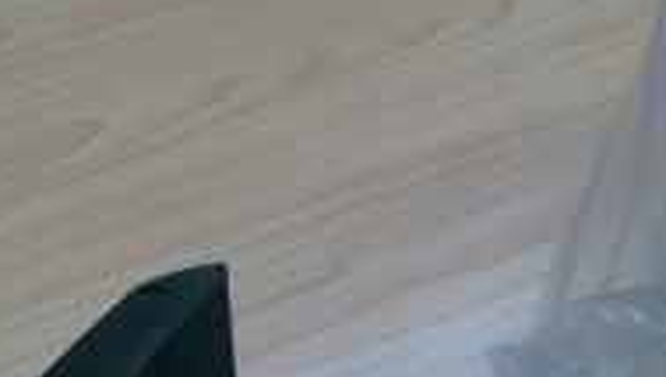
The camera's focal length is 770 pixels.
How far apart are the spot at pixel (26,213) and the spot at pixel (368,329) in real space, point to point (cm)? 11.3 centimeters
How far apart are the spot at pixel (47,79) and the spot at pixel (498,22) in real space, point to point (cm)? 16.9 centimeters
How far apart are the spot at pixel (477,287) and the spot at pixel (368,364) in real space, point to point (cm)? 4.1 centimeters
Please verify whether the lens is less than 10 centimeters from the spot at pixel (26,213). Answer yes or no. no
